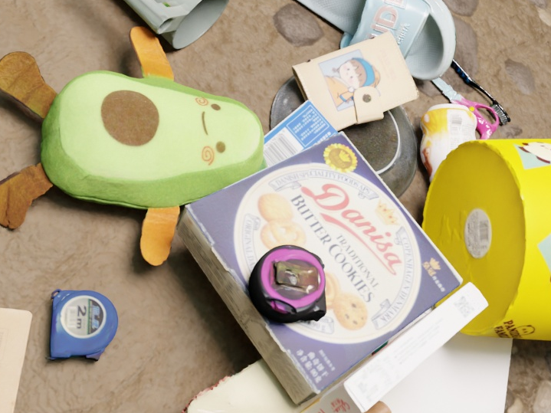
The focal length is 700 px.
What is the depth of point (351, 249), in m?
0.581
